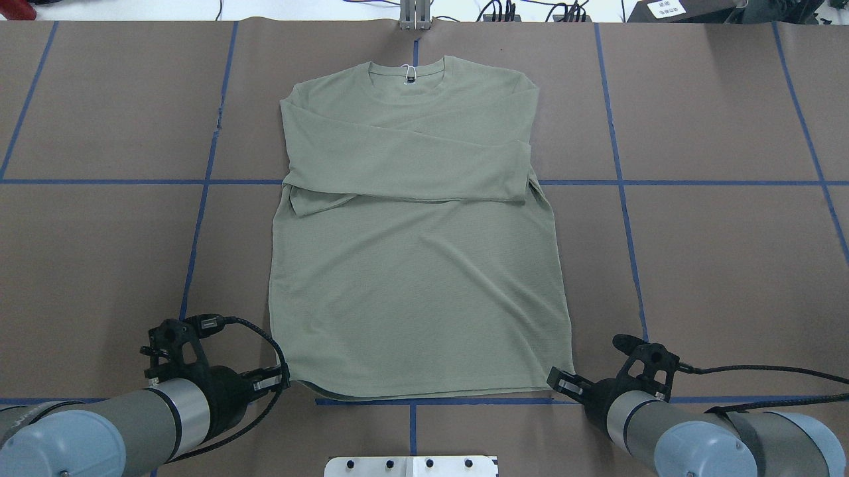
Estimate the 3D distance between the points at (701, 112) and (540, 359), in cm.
63.3
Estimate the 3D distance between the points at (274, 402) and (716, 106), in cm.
103.7
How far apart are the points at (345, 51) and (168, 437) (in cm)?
84.1
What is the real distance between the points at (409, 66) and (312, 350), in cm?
62.2
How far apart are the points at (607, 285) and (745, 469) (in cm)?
42.0
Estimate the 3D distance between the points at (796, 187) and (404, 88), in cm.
79.5
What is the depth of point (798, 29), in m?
1.043
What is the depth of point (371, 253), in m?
0.844
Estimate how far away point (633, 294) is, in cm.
82.3
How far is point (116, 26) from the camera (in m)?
1.032
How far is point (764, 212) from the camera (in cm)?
88.6
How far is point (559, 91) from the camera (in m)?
0.978
